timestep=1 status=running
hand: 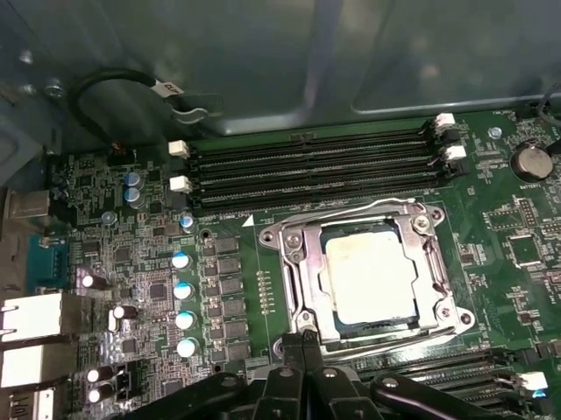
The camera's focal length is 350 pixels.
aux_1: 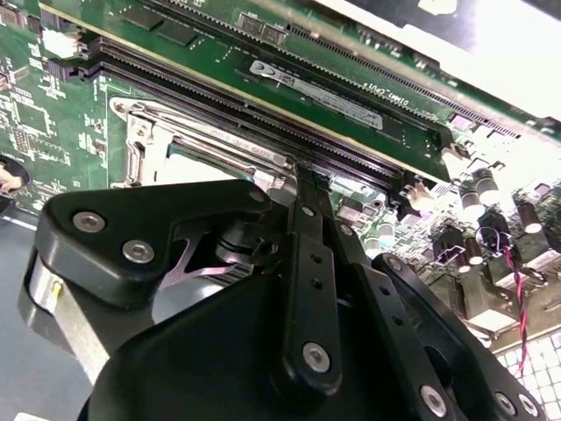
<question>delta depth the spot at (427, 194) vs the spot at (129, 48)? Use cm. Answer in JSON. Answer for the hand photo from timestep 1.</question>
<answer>{"result_cm": 5.9}</answer>
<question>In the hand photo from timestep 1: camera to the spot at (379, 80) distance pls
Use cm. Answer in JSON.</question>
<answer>{"result_cm": 17.6}</answer>
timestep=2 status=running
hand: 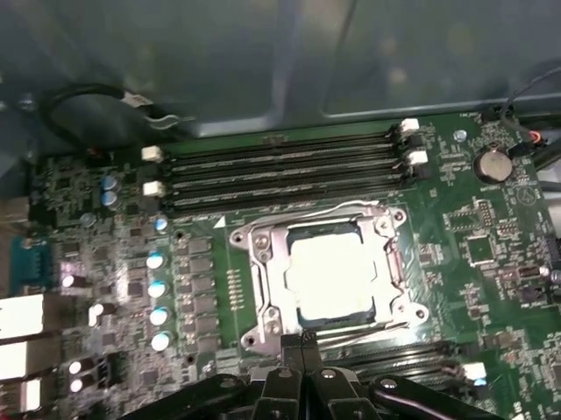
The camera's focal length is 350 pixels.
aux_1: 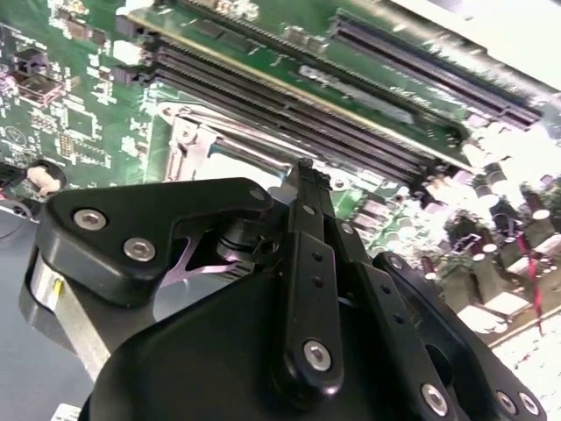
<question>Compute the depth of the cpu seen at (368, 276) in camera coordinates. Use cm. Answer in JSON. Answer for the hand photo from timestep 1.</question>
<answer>{"result_cm": 17.2}</answer>
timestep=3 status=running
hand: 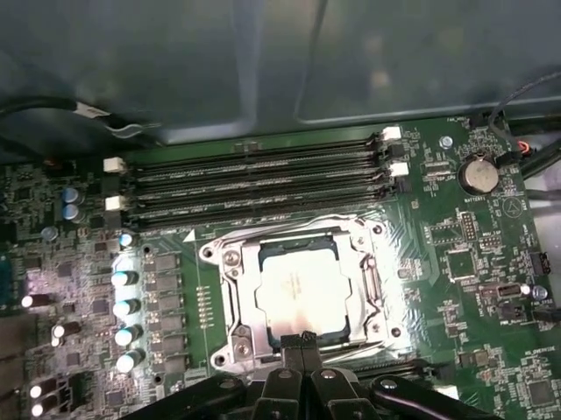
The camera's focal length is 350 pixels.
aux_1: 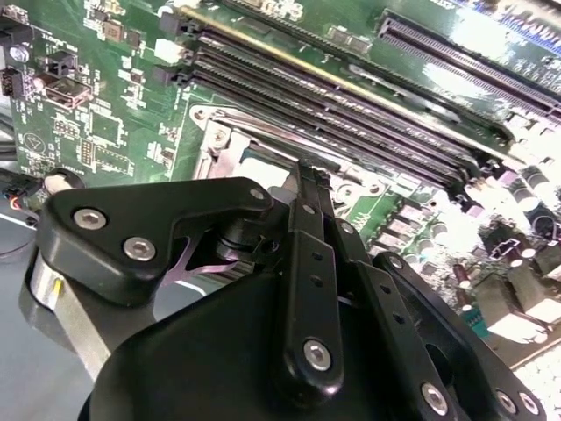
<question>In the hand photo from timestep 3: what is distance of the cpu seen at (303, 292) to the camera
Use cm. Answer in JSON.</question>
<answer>{"result_cm": 17.9}</answer>
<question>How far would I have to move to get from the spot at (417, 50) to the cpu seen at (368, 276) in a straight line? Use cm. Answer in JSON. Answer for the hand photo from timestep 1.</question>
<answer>{"result_cm": 10.9}</answer>
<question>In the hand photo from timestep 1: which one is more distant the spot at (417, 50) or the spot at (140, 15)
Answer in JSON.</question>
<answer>{"result": "spot at (417, 50)"}</answer>
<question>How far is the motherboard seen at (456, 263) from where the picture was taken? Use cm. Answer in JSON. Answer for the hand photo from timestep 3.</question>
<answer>{"result_cm": 19.6}</answer>
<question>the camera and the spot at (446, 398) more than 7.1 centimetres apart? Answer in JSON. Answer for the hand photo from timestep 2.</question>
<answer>{"result": true}</answer>
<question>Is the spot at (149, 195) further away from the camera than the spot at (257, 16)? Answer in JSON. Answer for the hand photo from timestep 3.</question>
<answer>{"result": true}</answer>
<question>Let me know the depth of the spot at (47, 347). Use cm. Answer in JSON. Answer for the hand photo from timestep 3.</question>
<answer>{"result_cm": 17.4}</answer>
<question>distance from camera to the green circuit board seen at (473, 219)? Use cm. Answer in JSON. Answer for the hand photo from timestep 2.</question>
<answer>{"result_cm": 20.7}</answer>
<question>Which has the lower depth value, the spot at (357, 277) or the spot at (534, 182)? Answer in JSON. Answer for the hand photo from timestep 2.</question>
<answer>{"result": "spot at (357, 277)"}</answer>
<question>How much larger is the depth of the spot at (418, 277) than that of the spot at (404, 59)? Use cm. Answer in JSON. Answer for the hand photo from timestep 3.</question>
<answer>{"result_cm": 4.6}</answer>
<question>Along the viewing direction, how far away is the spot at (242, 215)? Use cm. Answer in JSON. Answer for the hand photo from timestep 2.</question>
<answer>{"result_cm": 19.9}</answer>
